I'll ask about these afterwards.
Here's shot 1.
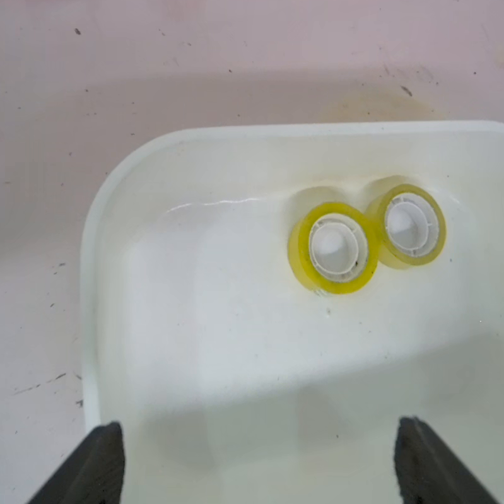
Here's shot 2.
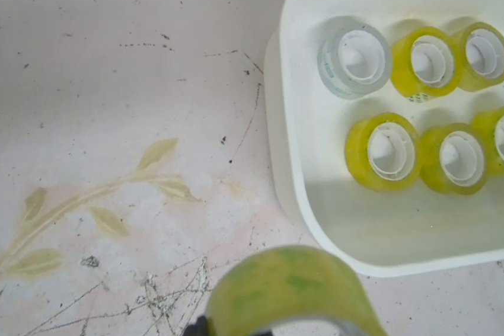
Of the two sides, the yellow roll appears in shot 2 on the right.
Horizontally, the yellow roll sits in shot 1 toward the right.
